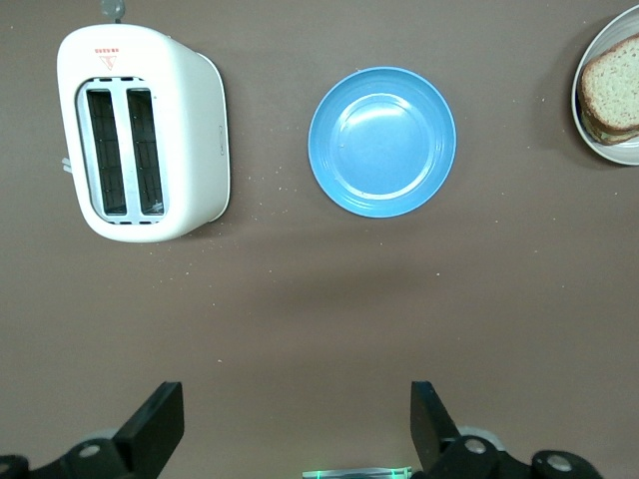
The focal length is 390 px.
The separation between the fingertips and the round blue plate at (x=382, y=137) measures 43.6 centimeters.
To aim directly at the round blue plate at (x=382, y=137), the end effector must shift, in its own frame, up.
